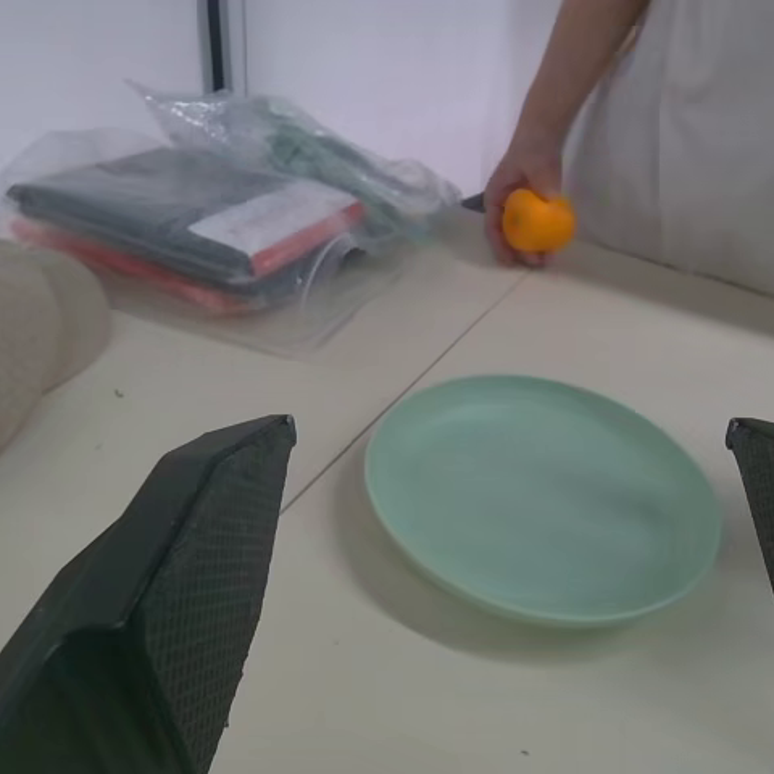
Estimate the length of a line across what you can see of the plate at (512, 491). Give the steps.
True size ≈ 19.1 cm
Edge pixels: (370, 444), (714, 558)
Size in pixels = √((714 - 370)² + (558 - 444)²) = 362 px
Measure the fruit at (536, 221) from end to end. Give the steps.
True size ≈ 7.2 cm
Edge pixels: (504, 216), (572, 228)
Size in pixels = √((572 - 504)² + (228 - 216)²) = 69 px
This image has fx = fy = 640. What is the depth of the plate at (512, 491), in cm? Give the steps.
Distance from the camera = focal length · true size / size in pixels = 640 · 19.1 / 362 = 33.8 cm
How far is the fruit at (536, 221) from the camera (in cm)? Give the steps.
Distance from the camera = focal length · true size / size in pixels = 640 · 7.2 / 69 = 66.8 cm
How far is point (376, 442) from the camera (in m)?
0.362
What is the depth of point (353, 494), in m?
0.346
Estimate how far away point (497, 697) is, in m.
0.263
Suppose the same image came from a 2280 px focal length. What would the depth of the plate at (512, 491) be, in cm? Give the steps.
Distance from the camera = focal length · true size / size in pixels = 2280 · 19.1 / 362 = 120.3 cm
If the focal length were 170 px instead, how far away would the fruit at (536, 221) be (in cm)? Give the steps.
Distance from the camera = focal length · true size / size in pixels = 170 · 7.2 / 69 = 17.7 cm
